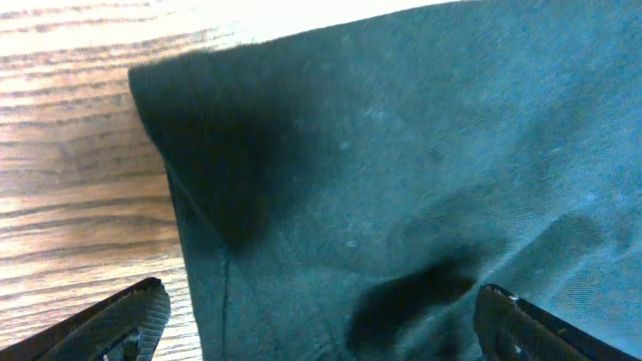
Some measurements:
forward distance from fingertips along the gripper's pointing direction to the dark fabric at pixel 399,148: 0.039 meters
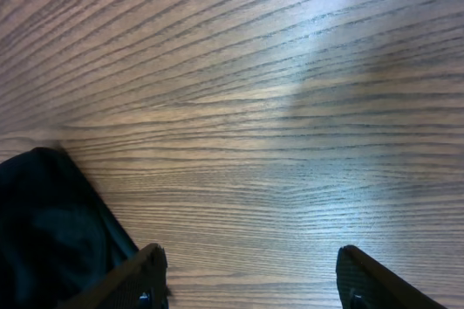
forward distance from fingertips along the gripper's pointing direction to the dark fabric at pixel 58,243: 0.141 meters
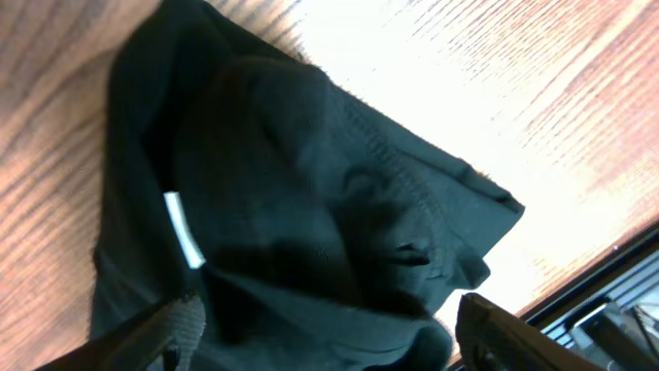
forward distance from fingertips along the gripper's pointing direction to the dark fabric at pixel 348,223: 0.064 meters
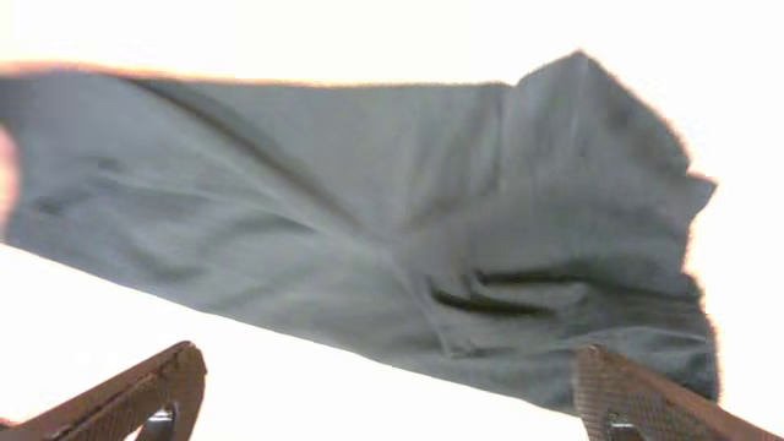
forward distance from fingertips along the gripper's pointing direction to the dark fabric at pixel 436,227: 0.191 meters
